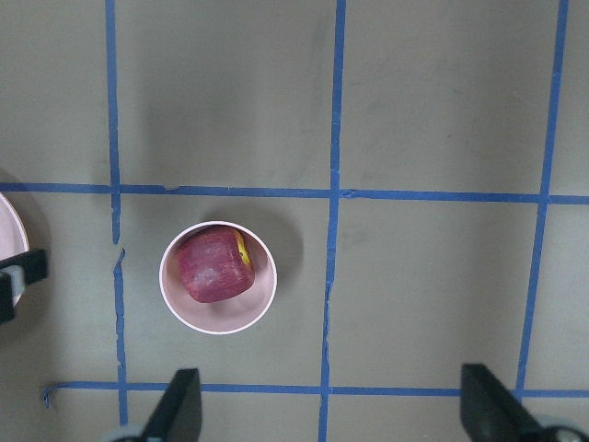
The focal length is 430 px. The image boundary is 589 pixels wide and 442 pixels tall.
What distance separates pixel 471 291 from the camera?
49.6cm

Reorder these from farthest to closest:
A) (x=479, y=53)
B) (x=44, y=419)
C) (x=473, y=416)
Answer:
1. (x=44, y=419)
2. (x=479, y=53)
3. (x=473, y=416)

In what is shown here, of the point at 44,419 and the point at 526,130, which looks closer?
the point at 526,130

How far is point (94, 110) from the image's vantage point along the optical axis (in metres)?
0.462

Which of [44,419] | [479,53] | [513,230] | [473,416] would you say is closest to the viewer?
[473,416]

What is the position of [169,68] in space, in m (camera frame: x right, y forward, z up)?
(-0.134, 0.455, 0.164)

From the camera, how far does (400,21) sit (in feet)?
1.472

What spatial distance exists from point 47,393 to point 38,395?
12 millimetres

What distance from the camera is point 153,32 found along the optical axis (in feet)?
1.475

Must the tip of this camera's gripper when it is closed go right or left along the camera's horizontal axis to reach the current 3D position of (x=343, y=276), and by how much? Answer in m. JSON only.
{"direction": "right", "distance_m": 0.043}

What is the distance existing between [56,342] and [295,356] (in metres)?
0.284

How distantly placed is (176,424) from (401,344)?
430mm

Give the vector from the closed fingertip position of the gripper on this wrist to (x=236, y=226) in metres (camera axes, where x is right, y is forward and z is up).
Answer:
(-0.071, 0.270, 0.053)

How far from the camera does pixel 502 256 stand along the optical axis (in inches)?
19.27

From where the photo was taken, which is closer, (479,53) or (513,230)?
(479,53)

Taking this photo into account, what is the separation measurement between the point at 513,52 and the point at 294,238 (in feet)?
1.013

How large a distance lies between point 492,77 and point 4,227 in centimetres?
56.4

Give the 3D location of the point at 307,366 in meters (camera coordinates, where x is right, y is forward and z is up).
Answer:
(0.015, 0.512, -0.173)

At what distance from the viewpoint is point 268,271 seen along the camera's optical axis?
468 mm

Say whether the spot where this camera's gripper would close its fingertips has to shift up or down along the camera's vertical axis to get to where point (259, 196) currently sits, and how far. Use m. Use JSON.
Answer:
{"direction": "up", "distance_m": 0.087}

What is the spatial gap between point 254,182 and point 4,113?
0.281 metres

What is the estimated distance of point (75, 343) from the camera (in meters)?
0.505

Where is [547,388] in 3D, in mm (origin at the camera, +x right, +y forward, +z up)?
(306, 517, -202)

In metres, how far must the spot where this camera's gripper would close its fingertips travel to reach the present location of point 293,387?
0.382

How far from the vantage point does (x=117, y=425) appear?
0.523 metres

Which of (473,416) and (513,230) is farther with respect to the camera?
(513,230)

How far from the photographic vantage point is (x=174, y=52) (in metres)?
0.453
